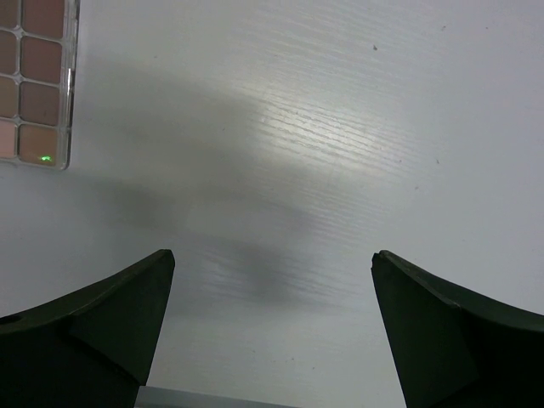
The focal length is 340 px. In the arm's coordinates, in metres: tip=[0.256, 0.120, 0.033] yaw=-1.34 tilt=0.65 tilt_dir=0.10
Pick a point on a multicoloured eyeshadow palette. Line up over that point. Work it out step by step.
Multicoloured eyeshadow palette: pixel (38, 29)
Spot straight below the gripper: (264, 226)
Offset right in the image ~ -0.109 m
Offset up in the image ~ 0.105 m
Image right, in the arm's axes = (cos(yaw), sin(yaw)) = (cos(-1.34), sin(-1.34)) = (0.229, -0.973)
Image up, in the arm's axes = (-sin(yaw), cos(yaw)) = (0.973, 0.229)
Move = offset right * image right + offset up * image up = -0.109 * (0.229, -0.973) + 0.105 * (0.973, 0.229) = (0.077, 0.130) m
Target = tip + move = (0.256, 0.120) + (0.077, 0.130) = (0.333, 0.250) m
Distance to move = sqrt(0.077**2 + 0.130**2) = 0.151 m
Already lined up (within 0.02 m)? 0.151 >= 0.02, so no
